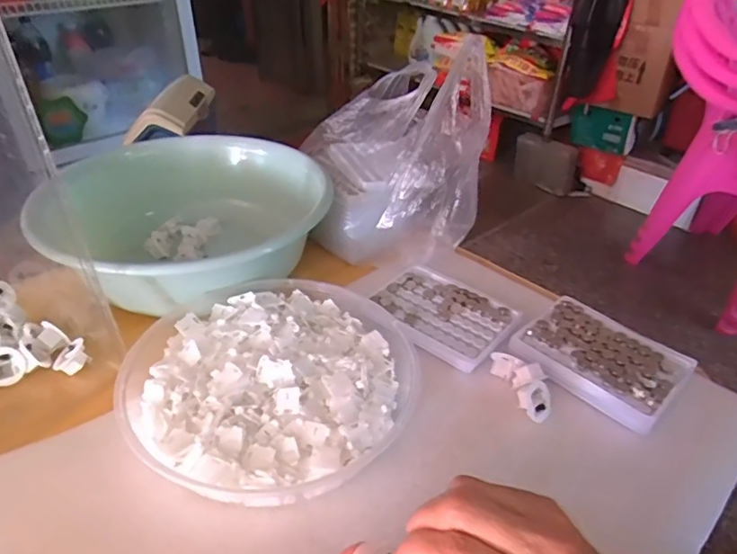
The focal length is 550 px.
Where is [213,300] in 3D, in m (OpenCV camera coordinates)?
(-0.147, 0.023, 0.519)

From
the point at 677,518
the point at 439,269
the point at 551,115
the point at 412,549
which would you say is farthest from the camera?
the point at 551,115

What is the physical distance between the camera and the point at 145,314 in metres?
0.54

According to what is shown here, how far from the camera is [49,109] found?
63.26 inches

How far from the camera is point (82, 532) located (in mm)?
344

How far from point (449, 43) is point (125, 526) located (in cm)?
267.3

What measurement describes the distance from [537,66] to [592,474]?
7.429ft

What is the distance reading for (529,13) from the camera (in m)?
2.31

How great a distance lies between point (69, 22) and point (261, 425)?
2000mm

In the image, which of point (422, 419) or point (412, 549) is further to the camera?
point (422, 419)

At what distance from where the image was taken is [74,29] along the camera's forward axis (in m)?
1.87

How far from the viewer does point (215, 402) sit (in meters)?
0.41

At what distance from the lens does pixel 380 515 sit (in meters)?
0.38

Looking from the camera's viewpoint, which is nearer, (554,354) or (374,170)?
(554,354)

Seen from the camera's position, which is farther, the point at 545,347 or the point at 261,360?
the point at 545,347

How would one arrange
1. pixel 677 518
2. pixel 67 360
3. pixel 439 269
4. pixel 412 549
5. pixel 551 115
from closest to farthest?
pixel 412 549
pixel 677 518
pixel 67 360
pixel 439 269
pixel 551 115

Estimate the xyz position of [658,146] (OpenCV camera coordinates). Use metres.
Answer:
(1.214, -0.548, 2.289)

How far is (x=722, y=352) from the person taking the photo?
1632 mm

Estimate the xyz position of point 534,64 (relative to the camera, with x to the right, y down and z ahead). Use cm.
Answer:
(71.6, -91.8, 236.0)

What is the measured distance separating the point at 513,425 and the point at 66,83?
1863 mm

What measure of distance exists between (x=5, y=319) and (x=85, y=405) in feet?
0.36

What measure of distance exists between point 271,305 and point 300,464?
0.540 feet

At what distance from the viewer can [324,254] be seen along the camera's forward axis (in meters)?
0.66
